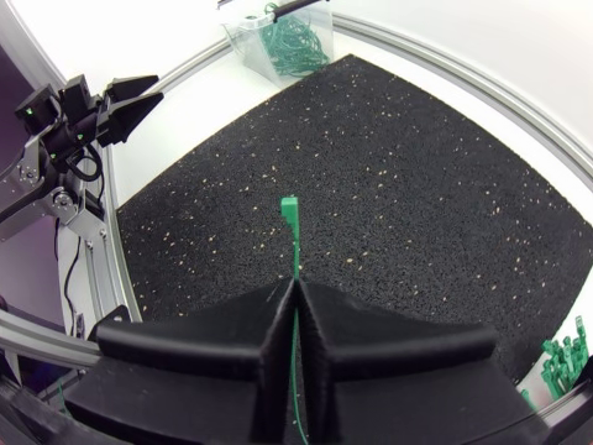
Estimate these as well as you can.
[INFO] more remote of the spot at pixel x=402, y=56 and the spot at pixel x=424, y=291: The spot at pixel x=402, y=56
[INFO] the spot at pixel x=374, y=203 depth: 34.8 centimeters
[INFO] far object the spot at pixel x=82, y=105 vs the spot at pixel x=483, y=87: The spot at pixel x=483, y=87
